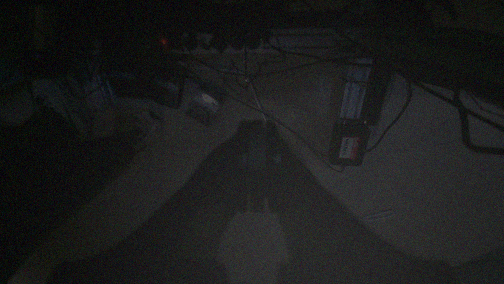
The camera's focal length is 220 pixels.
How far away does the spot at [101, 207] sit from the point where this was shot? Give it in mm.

1051

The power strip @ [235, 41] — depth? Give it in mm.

547

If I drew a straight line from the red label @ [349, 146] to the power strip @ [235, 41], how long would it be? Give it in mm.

432

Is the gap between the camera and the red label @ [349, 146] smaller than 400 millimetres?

nope

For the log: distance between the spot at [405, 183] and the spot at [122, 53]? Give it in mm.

1030

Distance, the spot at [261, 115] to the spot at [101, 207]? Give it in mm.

926

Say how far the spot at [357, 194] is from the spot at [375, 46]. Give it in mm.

581

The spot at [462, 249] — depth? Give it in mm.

843

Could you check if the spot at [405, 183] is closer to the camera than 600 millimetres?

nope

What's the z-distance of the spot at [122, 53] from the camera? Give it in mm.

632

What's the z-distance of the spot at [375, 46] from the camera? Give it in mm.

434

